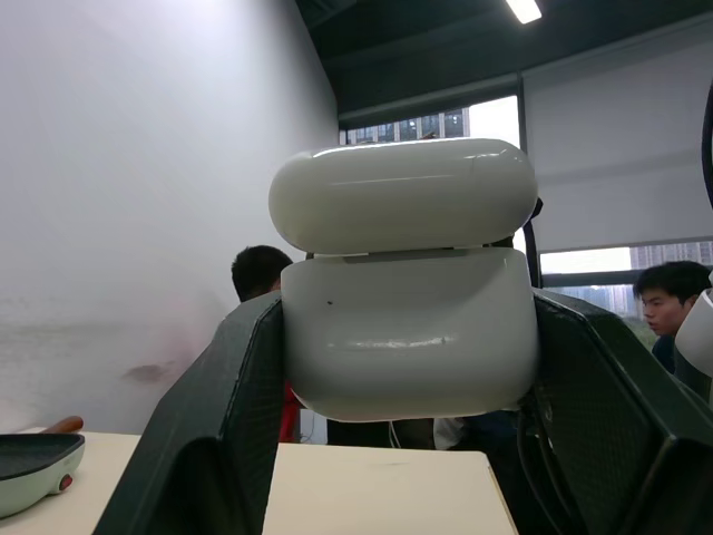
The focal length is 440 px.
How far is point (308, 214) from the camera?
82 mm

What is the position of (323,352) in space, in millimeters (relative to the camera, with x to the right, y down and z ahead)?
(-5, 16, 86)

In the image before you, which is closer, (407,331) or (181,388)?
(181,388)

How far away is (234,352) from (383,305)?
3.1 centimetres

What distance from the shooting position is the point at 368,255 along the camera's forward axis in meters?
0.09

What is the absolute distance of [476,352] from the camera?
8.3 centimetres

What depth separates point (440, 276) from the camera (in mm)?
89

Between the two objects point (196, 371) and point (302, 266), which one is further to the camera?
point (302, 266)

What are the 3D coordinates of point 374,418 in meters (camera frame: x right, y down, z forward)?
(0.005, 0.029, 0.088)

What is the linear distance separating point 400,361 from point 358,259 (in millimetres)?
22

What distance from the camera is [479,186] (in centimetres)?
7.8

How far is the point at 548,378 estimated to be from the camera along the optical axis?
83 millimetres

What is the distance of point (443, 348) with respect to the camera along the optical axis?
84 millimetres

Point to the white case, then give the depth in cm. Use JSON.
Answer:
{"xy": [407, 323], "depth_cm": 8.7}

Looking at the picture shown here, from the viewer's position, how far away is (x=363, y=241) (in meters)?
0.09

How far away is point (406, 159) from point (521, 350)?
4.2 cm
